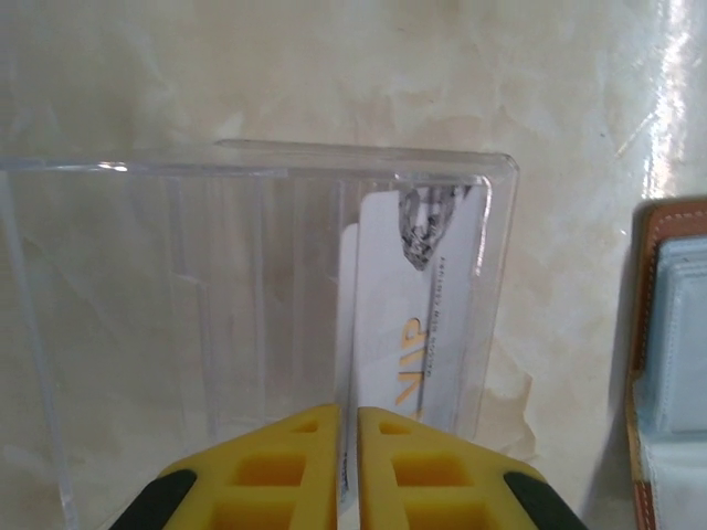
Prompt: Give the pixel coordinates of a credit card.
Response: (345, 332)

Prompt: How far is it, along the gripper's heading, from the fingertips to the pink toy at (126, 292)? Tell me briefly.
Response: I can't see the pink toy here.

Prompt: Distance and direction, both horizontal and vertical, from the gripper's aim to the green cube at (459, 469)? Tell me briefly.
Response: No green cube in view, so I can't say.

